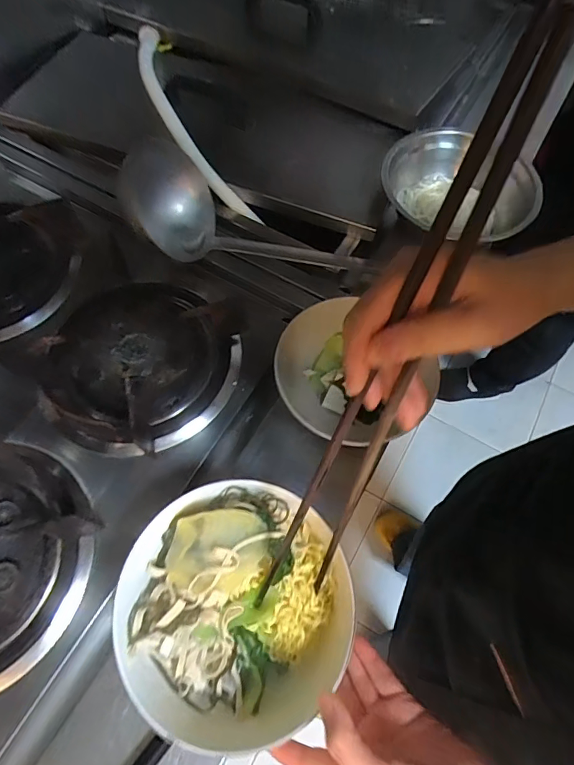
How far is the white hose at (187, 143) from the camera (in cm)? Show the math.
Endpoints: (143, 25), (251, 220)
True size ≈ 30.8 cm
Size in pixels = √((251 − 143)² + (220 − 25)²) = 223 px
Focal length ≈ 450 px
Distance from the camera = focal length × true size / size in pixels = 450 × 30.8 / 223 = 62.2 cm
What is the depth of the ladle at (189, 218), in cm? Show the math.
Endpoints: (149, 139), (373, 273)
True size ≈ 30.3 cm
Size in pixels = √((373 − 149)² + (273 − 139)²) = 261 px
Distance from the camera = focal length × true size / size in pixels = 450 × 30.3 / 261 = 52.2 cm
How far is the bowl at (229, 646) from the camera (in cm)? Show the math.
Endpoints: (234, 479), (234, 754)
True size ≈ 21.4 cm
Size in pixels = 754 − 479 = 275 px
Distance from the camera = focal length × true size / size in pixels = 450 × 21.4 / 275 = 35.0 cm
